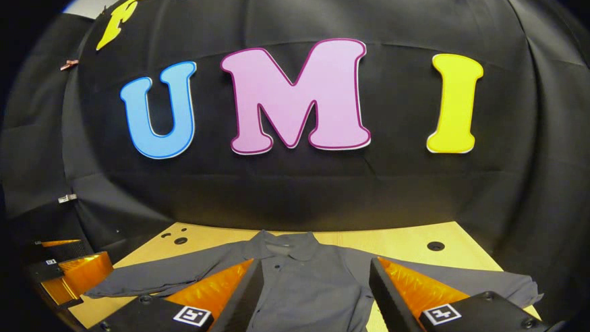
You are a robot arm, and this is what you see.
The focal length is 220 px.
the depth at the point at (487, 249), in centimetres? About 53.5 cm
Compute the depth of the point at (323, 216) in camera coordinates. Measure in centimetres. About 65.3 cm
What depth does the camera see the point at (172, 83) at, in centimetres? About 51.4 cm
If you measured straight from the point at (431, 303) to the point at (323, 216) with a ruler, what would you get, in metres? About 0.598 m
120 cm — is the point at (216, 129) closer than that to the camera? Yes
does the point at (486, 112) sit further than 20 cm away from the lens Yes
